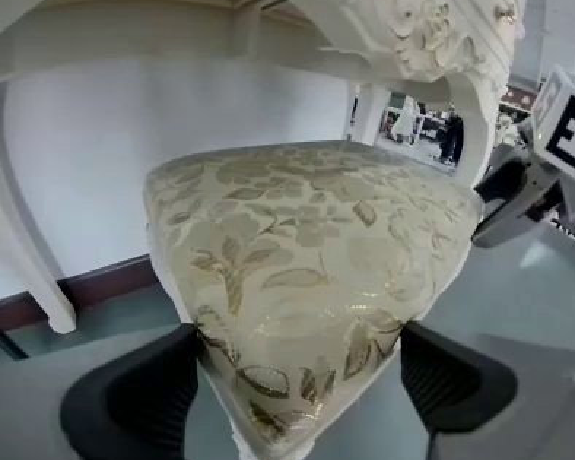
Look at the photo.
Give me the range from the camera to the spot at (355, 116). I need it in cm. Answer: Roughly 64.5 centimetres from the viewpoint.
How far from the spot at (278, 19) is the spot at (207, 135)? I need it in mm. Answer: approx 281 millimetres
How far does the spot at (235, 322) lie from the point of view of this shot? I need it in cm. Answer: Roughly 9.5 centimetres.
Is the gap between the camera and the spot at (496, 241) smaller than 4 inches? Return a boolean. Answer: False
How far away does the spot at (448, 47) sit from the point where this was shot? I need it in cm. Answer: That's 12.4 centimetres.
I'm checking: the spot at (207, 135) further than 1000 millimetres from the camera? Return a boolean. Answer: False
